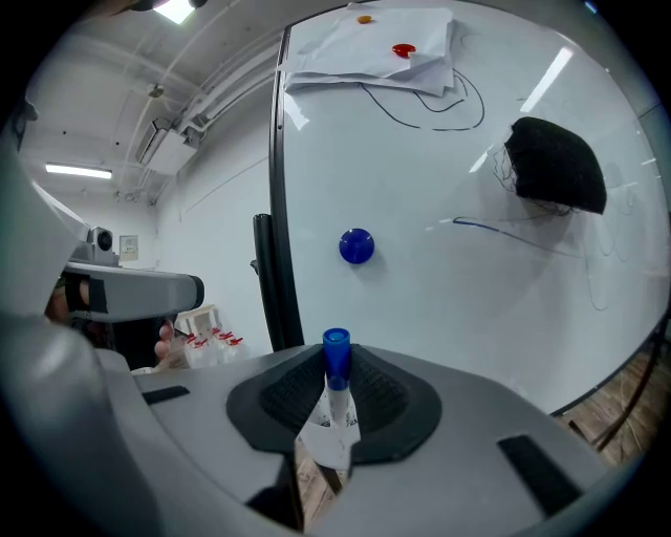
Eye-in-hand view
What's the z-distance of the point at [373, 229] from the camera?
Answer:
It's roughly 130 mm from the lens.
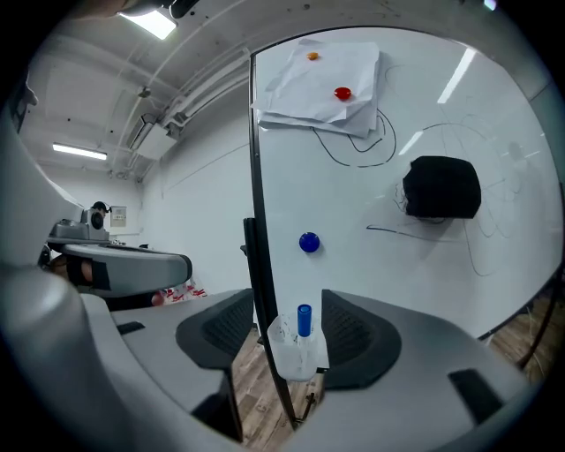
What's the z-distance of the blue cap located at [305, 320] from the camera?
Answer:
It's roughly 128 mm from the lens.
